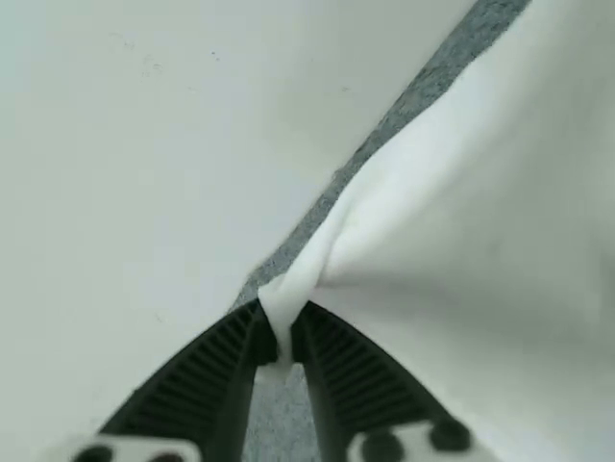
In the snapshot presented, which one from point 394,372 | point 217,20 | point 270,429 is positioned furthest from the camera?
point 270,429

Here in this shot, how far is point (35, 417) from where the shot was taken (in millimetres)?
373

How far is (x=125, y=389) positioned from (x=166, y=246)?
0.167 metres

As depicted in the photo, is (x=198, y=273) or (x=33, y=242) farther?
(x=198, y=273)

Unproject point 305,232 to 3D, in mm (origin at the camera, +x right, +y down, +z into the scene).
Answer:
(-1, 0, 347)

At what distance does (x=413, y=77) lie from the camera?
1.012 feet

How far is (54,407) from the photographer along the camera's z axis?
375 mm

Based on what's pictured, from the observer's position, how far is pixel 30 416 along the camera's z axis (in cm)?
36.9

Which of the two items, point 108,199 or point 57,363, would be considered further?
point 57,363

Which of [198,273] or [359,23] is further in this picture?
[198,273]

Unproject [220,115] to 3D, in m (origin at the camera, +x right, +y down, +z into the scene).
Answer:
(-0.053, -0.072, 0.271)

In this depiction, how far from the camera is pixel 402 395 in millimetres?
89

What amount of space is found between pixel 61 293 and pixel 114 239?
0.056 metres

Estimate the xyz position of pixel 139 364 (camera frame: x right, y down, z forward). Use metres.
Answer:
(-0.148, 0.118, 0.388)

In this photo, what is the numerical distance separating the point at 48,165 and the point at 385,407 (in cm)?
23.5

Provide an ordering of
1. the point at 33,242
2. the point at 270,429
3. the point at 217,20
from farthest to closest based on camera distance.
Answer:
the point at 270,429 > the point at 33,242 > the point at 217,20

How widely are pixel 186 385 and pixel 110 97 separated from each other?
19.4cm

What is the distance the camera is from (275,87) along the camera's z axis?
27.5cm

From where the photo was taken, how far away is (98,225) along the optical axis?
0.929ft

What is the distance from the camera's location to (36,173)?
0.799ft

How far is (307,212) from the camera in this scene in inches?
13.56

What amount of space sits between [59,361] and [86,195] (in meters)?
0.159

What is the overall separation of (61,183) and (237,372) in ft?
0.684
